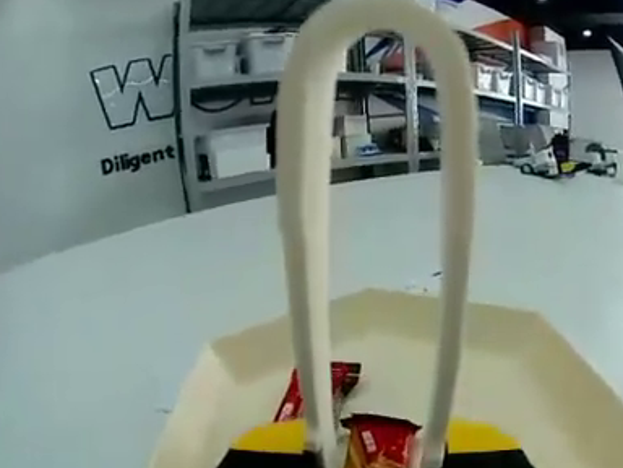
Prompt: Is the spot at pixel 502,210 or is the spot at pixel 177,103 the farther one from the camera? Reply in plain English.
Response: The spot at pixel 177,103 is the farther one.

Prompt: Is the spot at pixel 352,111 or is the container at pixel 560,382 the farther one from the camera? Reply in plain English.
Response: The spot at pixel 352,111 is the farther one.

Prompt: Is the spot at pixel 597,56 or is the spot at pixel 396,249 the farther one from the camera? Reply in plain English.
Response: The spot at pixel 597,56 is the farther one.

